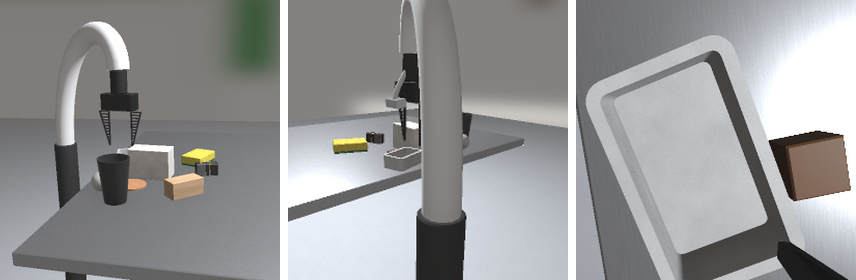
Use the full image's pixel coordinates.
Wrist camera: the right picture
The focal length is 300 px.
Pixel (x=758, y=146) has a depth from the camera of 138 millimeters.
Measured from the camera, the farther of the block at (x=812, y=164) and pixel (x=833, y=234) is pixel (x=833, y=234).
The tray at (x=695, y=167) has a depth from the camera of 169 millimeters.
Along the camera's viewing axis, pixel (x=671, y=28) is 162 millimeters out.
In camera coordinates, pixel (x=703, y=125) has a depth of 167 millimeters.
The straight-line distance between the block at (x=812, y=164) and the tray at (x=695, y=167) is 59 millimeters.
